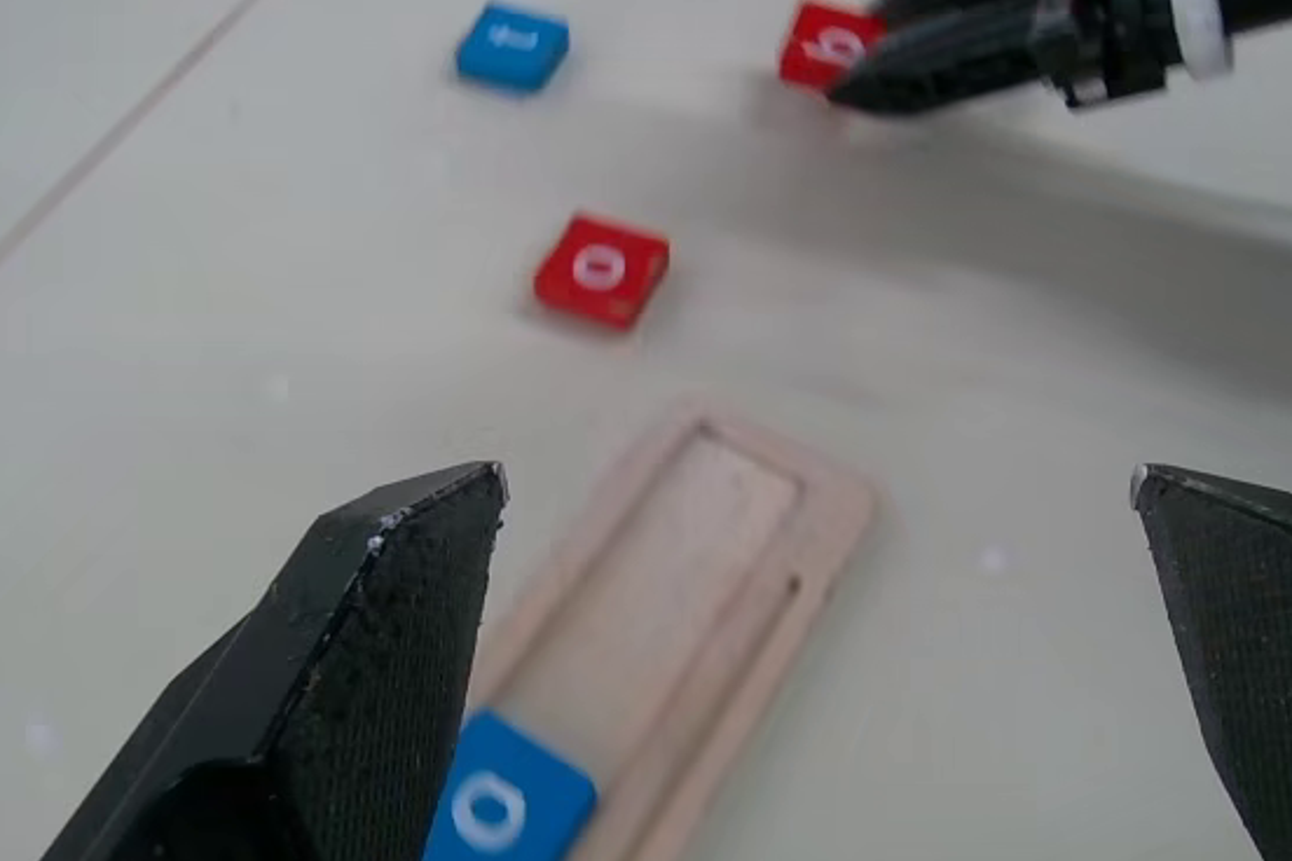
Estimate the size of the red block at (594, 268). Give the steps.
True size ≈ 3.0 cm
Edge pixels: (551, 255), (657, 287)
Size in pixels = √((657 - 551)² + (287 - 255)²) = 111 px
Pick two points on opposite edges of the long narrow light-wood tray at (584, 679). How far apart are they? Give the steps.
True size ≈ 5.7 cm
Edge pixels: (494, 627), (731, 764)
Size in pixels = √((731 - 494)² + (764 - 627)²) = 274 px
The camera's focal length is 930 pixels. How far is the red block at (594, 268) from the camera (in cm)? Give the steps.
Depth = focal length × true size / size in pixels = 930 × 3.0 / 111 = 25.1 cm
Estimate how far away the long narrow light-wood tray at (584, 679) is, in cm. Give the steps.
Depth = focal length × true size / size in pixels = 930 × 5.7 / 274 = 19.3 cm
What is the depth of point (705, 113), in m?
0.287
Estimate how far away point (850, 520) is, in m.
0.217
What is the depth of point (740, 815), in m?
0.181
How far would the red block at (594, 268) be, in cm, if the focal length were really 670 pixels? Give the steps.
Depth = focal length × true size / size in pixels = 670 × 3.0 / 111 = 18.1 cm
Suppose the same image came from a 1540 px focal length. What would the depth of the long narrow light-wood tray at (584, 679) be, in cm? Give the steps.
Depth = focal length × true size / size in pixels = 1540 × 5.7 / 274 = 32.0 cm
